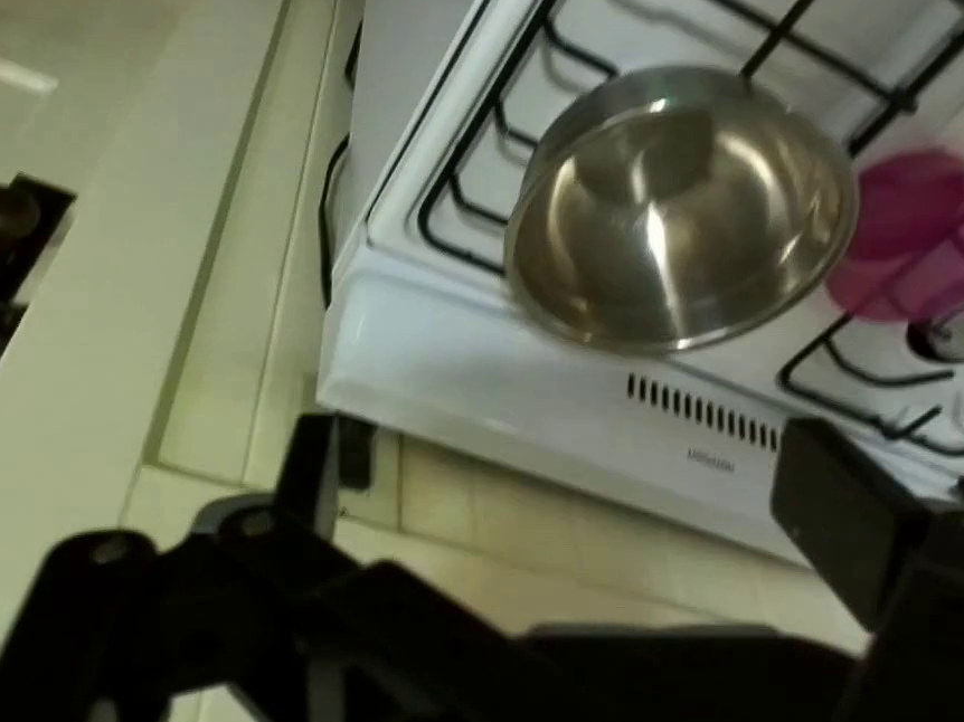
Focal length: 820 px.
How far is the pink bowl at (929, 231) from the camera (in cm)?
49.5
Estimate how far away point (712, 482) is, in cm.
67.2
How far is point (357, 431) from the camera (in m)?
0.65
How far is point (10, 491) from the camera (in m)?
0.50
